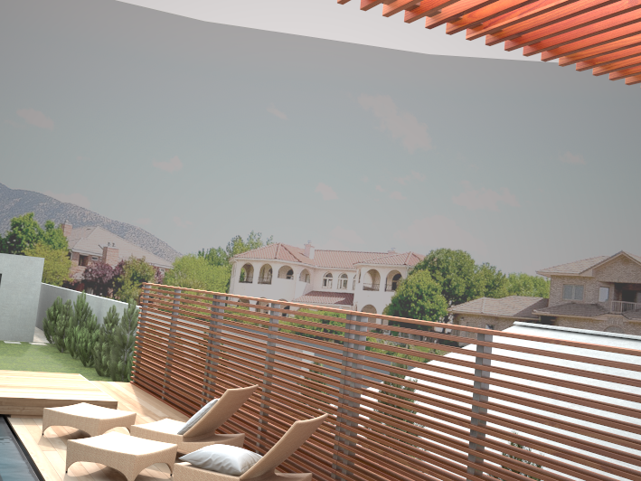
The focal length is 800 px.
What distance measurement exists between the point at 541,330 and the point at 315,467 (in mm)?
10686

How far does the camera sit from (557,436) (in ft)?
17.0

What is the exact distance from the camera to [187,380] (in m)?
11.4

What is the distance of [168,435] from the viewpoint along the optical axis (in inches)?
326

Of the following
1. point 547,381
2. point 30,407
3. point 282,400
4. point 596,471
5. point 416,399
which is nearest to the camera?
point 547,381

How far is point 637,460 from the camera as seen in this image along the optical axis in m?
4.59

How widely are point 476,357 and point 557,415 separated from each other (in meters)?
7.62

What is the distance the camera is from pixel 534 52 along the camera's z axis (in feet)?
12.2

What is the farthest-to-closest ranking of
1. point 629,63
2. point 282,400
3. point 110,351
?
point 110,351 → point 282,400 → point 629,63

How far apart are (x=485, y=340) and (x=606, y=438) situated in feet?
4.18

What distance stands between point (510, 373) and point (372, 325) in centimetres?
183

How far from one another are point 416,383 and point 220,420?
277 cm

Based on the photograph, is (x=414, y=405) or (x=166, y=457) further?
(x=166, y=457)

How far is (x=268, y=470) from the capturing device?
7.06 metres

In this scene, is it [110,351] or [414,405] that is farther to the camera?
[110,351]

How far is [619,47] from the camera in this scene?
354 cm

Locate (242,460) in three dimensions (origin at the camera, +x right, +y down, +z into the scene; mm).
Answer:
(-670, 1881, 6925)

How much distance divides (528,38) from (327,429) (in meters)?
4.96

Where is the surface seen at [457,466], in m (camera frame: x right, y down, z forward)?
(1.02, 1.67, 6.08)

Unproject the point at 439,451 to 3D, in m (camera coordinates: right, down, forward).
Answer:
(0.89, 1.58, 6.14)

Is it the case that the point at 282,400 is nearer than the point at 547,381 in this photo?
No

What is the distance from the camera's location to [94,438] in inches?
302

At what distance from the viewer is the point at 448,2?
3.18 m
